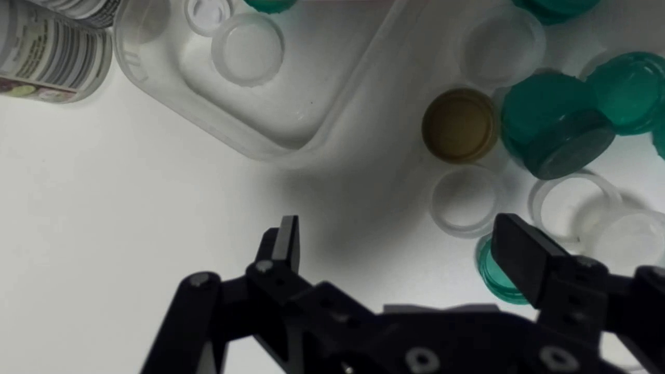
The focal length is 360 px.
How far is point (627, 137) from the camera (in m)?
0.183
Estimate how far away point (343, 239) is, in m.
0.215
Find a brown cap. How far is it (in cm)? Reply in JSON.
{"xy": [460, 125], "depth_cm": 19.3}
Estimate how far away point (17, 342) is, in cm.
26.7
